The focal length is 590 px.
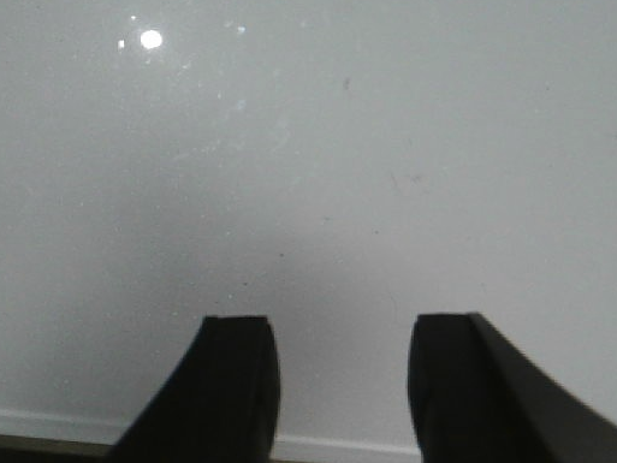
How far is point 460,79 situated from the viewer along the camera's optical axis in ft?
1.015

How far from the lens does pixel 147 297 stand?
0.893 ft

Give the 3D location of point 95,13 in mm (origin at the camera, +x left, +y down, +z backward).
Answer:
(110, -112, -307)

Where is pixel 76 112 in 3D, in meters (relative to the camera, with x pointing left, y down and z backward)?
(0.113, -0.058, -0.292)

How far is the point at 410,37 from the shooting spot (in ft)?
1.030

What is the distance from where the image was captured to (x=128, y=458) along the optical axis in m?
0.074

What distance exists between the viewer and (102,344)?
0.874 feet

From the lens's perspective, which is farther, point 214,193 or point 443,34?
point 443,34

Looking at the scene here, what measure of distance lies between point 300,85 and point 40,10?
138 mm

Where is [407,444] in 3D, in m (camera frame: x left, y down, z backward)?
(-0.043, 0.092, -0.263)

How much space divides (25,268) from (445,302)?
7.54 inches

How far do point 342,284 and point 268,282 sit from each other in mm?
34

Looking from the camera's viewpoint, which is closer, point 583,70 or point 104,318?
point 104,318

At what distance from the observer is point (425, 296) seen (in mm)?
279

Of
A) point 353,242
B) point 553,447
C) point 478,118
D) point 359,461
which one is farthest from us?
point 478,118

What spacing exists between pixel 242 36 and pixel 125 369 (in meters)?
0.173

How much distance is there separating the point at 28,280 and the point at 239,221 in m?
0.096

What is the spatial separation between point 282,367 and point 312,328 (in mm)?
21

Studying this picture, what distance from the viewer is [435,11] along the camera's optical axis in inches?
12.56

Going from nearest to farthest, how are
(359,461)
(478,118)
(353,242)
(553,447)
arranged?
(553,447) → (359,461) → (353,242) → (478,118)

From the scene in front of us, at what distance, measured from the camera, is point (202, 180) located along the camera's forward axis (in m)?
0.287

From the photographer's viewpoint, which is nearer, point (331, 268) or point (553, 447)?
point (553, 447)

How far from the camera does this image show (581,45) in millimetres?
319
